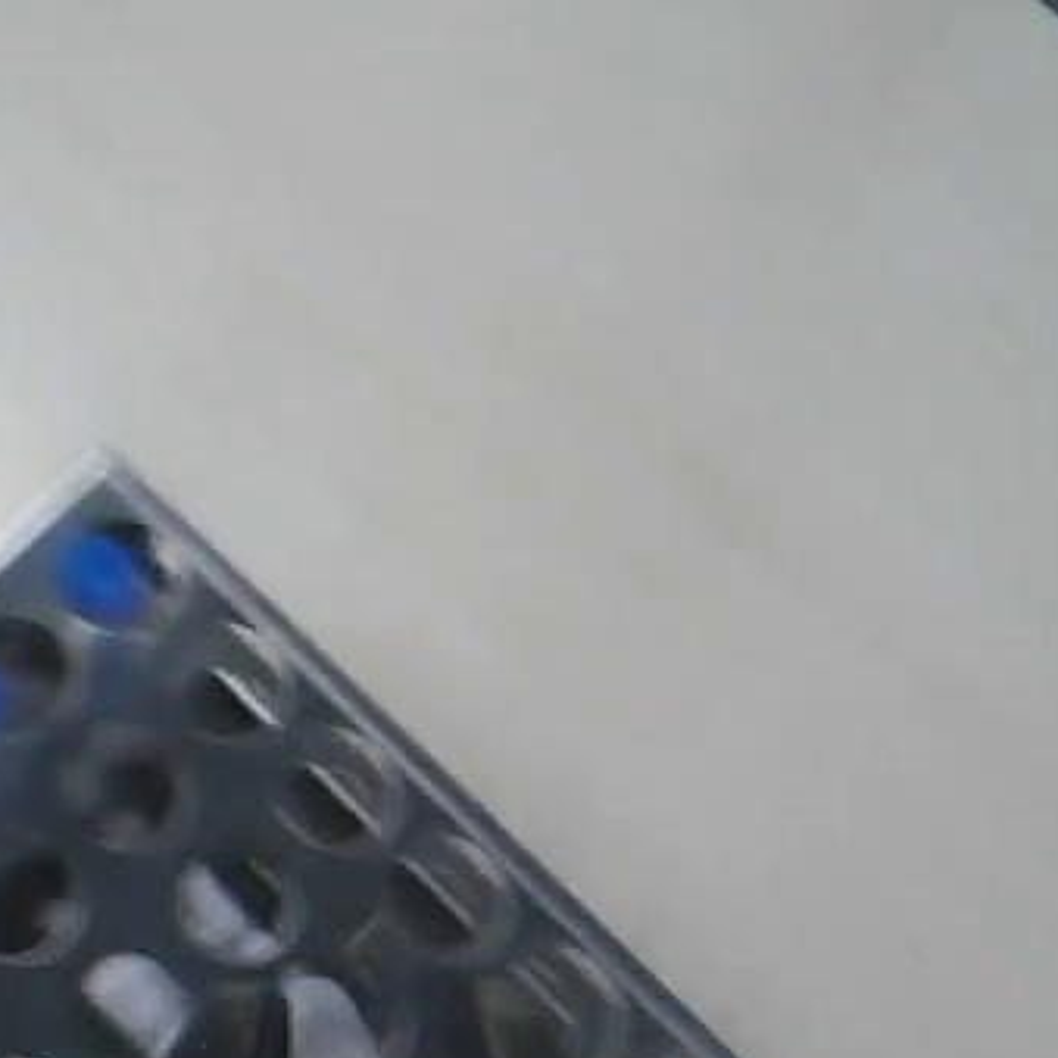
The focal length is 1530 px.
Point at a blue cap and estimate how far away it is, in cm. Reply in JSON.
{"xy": [101, 575], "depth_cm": 26.7}
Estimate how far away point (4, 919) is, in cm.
25.7
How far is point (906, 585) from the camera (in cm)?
36.6
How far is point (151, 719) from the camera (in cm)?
26.4
